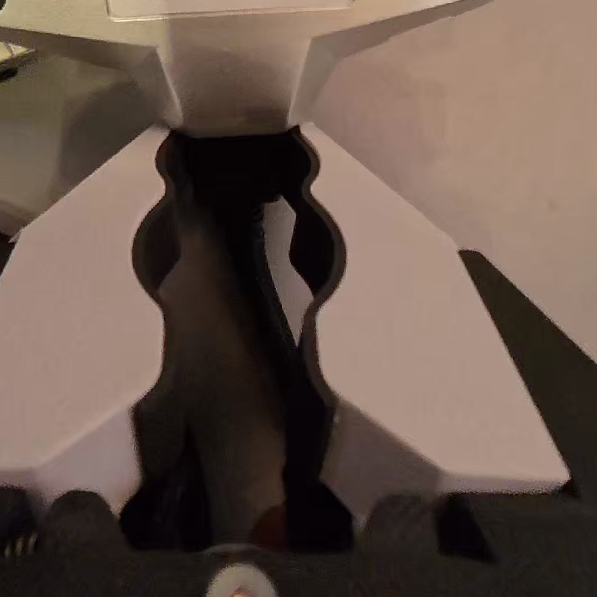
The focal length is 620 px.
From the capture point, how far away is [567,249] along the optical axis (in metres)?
0.174

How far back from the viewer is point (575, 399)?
78 mm

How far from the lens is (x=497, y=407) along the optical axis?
0.251 feet

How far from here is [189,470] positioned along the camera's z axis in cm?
15.2

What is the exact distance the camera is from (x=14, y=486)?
6.5cm

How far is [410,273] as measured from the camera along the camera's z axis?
0.091 metres

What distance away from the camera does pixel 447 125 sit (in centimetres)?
16.5
